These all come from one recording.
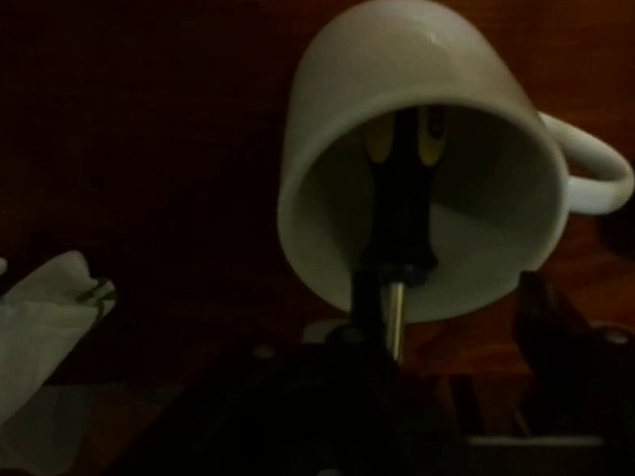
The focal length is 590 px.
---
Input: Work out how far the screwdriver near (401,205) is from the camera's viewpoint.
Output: 17.7 cm
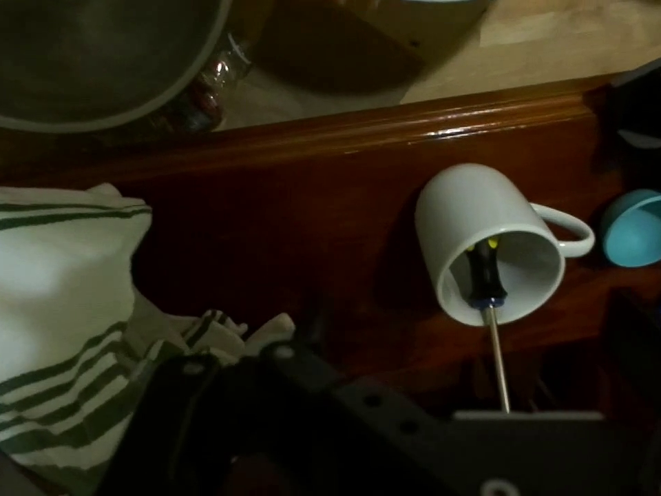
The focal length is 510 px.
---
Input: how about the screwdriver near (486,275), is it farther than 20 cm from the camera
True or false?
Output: true
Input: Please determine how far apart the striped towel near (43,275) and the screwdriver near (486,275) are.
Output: 26.2 cm
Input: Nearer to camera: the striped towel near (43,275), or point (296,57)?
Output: the striped towel near (43,275)
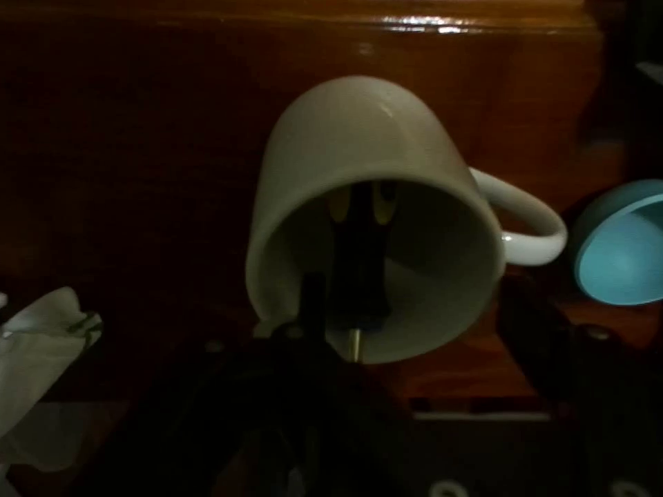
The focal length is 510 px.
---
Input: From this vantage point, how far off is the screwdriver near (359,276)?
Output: 17.8 cm
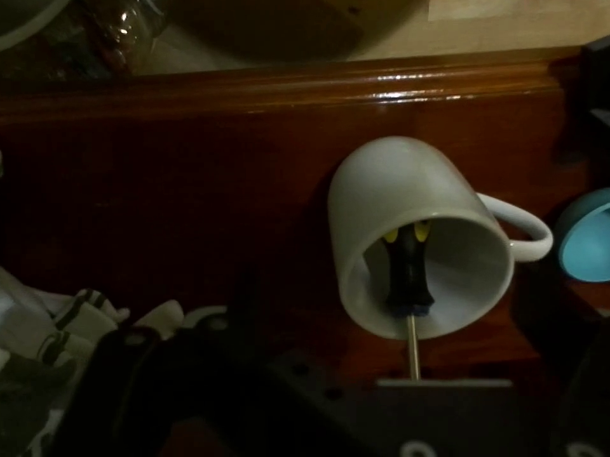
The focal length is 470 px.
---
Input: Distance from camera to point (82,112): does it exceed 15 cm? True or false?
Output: true
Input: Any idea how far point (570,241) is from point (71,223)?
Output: 33.2 cm
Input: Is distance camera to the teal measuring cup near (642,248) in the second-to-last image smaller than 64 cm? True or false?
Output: true
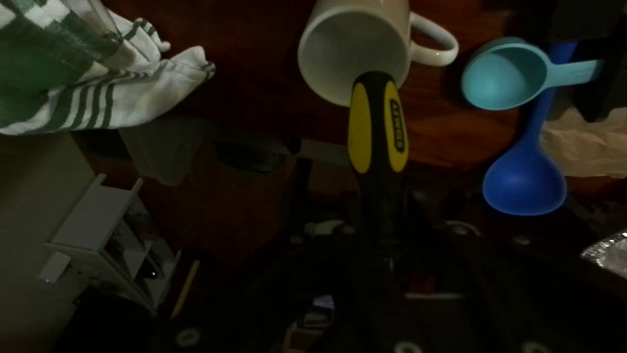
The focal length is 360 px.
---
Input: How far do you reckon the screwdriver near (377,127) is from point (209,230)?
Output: 302.8 cm
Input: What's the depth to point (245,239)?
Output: 300.2 cm
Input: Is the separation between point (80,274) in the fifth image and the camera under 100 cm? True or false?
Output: false
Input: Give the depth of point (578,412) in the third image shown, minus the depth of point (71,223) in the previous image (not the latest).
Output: -21.1 cm
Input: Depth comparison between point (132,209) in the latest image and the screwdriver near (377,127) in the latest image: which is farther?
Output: point (132,209) in the latest image
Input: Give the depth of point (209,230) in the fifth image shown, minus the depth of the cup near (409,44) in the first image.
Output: 284.0 cm
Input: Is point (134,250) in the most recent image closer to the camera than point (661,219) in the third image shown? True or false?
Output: false
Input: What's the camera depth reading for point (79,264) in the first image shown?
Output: 29.3 cm
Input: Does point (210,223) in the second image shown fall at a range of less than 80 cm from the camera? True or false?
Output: true
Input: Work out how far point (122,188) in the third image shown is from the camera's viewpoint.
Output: 24.8 cm
